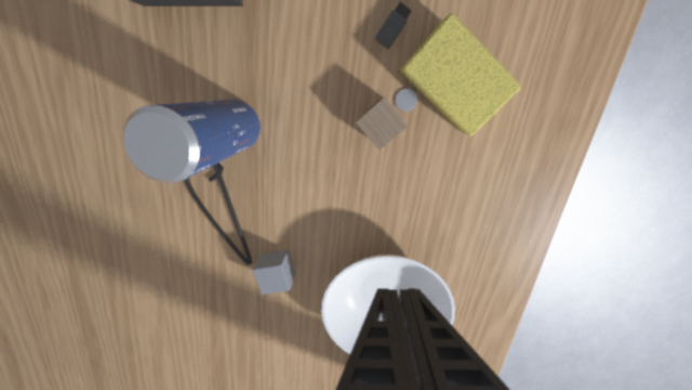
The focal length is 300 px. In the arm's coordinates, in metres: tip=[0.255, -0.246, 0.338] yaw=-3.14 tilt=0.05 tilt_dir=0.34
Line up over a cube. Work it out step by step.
Cube: at (275, 272)
Spot straight below the gripper: (374, 143)
Error right in the image ≈ -0.111 m
Error up in the image ≈ -0.145 m
Image right, in the arm's axes = (cos(yaw), sin(yaw)) = (cos(-3.14), sin(-3.14)) = (-1.000, -0.002)
Image up, in the arm's axes = (-sin(yaw), cos(yaw)) = (0.002, -1.000)
Move = error right · image right + error up · image up = -0.111 · (-1.000, -0.002) + (-0.145) · (0.002, -1.000) = (0.111, 0.145) m
Target = tip + move = (0.255, -0.246) + (0.111, 0.145) = (0.366, -0.101) m
Length of the move = √(0.111² + 0.145²) = 0.183 m
Already lined up (within 0.02 m)? 0.183 ≥ 0.02, so no
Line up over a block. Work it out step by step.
Block: at (381, 122)
Spot straight below the gripper: (374, 143)
Error right in the image ≈ 0.004 m
Error up in the image ≈ 0.025 m
Image right, in the arm's axes = (cos(yaw), sin(yaw)) = (cos(-3.14), sin(-3.14)) = (-1.000, -0.002)
Image up, in the arm's axes = (-sin(yaw), cos(yaw)) = (0.002, -1.000)
Move = error right · image right + error up · image up = 0.004 · (-1.000, -0.002) + 0.025 · (0.002, -1.000) = (-0.004, -0.025) m
Target = tip + move = (0.255, -0.246) + (-0.004, -0.025) = (0.251, -0.271) m
Length of the move = √((-0.004)² + (-0.025)²) = 0.025 m
Already lined up (within 0.02 m)? 0.025 ≥ 0.02, so no
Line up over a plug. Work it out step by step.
Plug: at (393, 25)
Spot straight below the gripper: (374, 143)
Error right in the image ≈ 0.013 m
Error up in the image ≈ 0.110 m
Image right, in the arm's axes = (cos(yaw), sin(yaw)) = (cos(-3.14), sin(-3.14)) = (-1.000, -0.002)
Image up, in the arm's axes = (-sin(yaw), cos(yaw)) = (0.002, -1.000)
Move = error right · image right + error up · image up = 0.013 · (-1.000, -0.002) + 0.110 · (0.002, -1.000) = (-0.013, -0.110) m
Target = tip + move = (0.255, -0.246) + (-0.013, -0.110) = (0.242, -0.356) m
Length of the move = √((-0.013)² + (-0.110)²) = 0.111 m
Already lined up (within 0.02 m)? 0.111 ≥ 0.02, so no
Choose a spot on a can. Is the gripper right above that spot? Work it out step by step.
Can: at (187, 137)
Spot straight below the gripper: (374, 143)
Error right in the image ≈ -0.127 m
Error up in the image ≈ 0.025 m
Image right, in the arm's axes = (cos(yaw), sin(yaw)) = (cos(-3.14), sin(-3.14)) = (-1.000, -0.002)
Image up, in the arm's axes = (-sin(yaw), cos(yaw)) = (0.002, -1.000)
Move = error right · image right + error up · image up = -0.127 · (-1.000, -0.002) + 0.025 · (0.002, -1.000) = (0.127, -0.025) m
Target = tip + move = (0.255, -0.246) + (0.127, -0.025) = (0.382, -0.271) m
Length of the move = √(0.127² + (-0.025)²) = 0.129 m
Lined up (within 0.02 m)? 0.129 ≥ 0.02, so no
